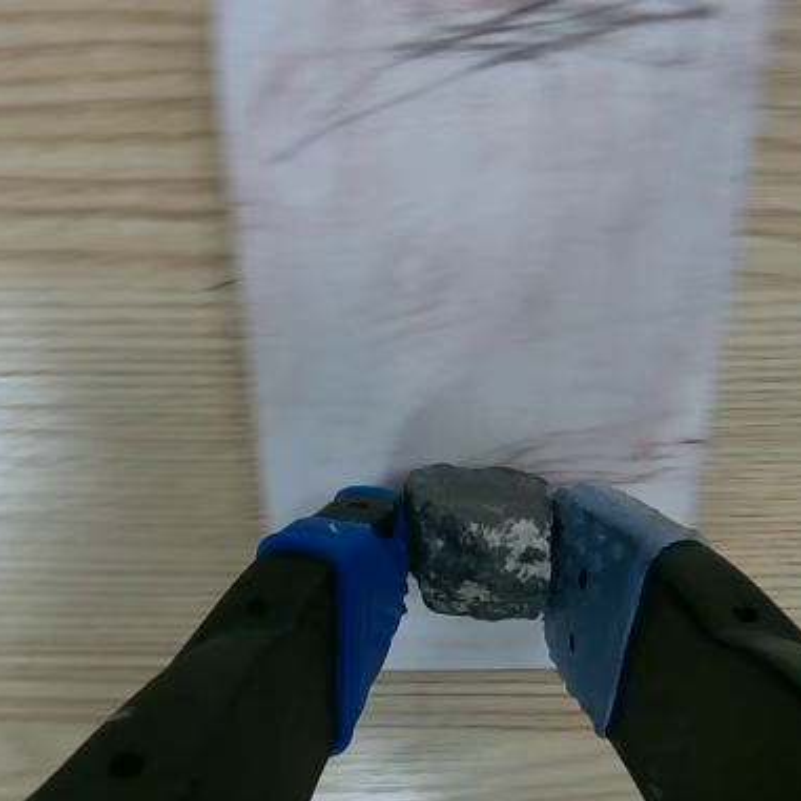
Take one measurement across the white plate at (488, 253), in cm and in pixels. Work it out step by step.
Actual span ≈ 6.2 cm
Opposite edges: (242, 262), (732, 262)
Span in the image = 732 - 242 = 490 px
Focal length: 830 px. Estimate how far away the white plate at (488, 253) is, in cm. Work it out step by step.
Depth = focal length × actual span / span in the image = 830 × 6.2 / 490 = 10.5 cm
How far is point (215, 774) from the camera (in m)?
0.079
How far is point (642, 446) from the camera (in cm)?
11.5
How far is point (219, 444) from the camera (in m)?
0.127
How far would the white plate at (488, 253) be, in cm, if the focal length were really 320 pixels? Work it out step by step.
Depth = focal length × actual span / span in the image = 320 × 6.2 / 490 = 4.0 cm
